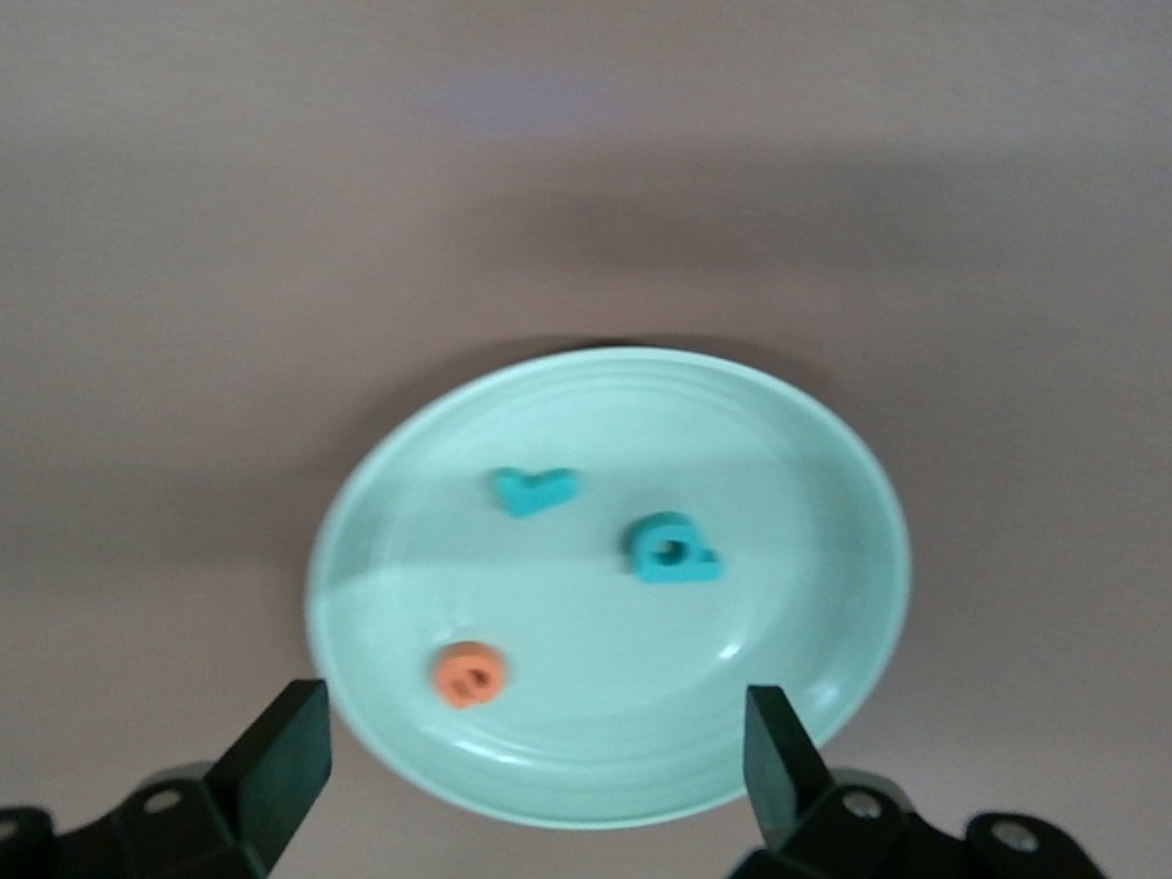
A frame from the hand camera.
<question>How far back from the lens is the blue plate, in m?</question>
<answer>0.284</answer>
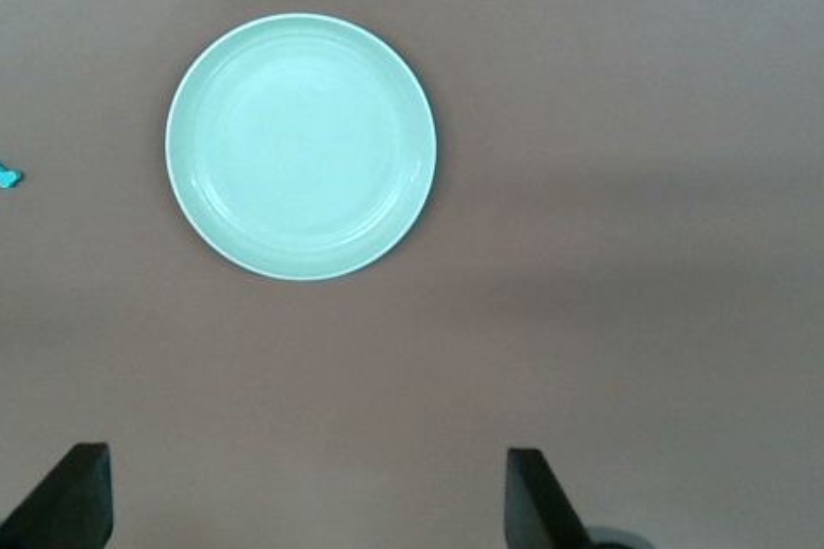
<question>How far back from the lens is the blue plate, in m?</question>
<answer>0.510</answer>
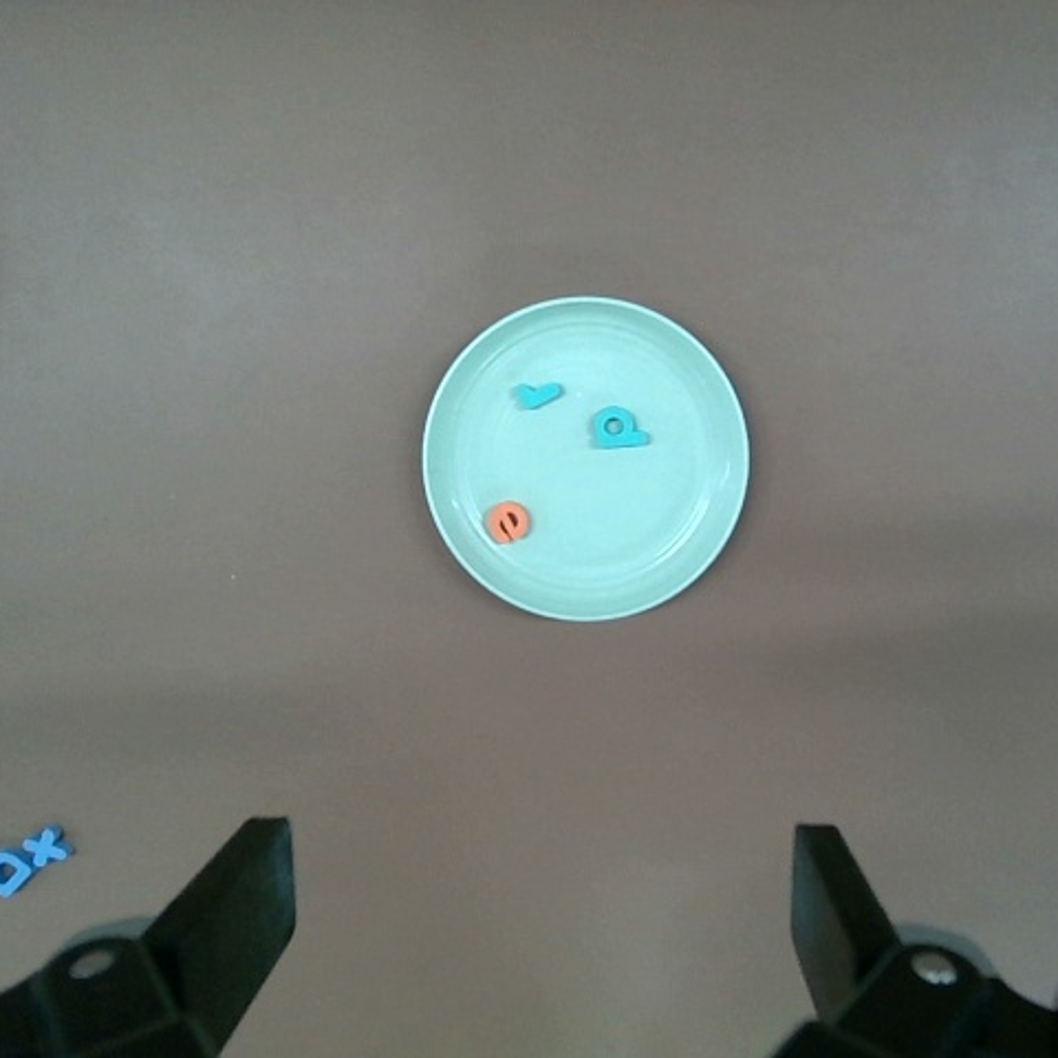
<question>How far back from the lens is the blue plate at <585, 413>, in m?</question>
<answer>0.532</answer>
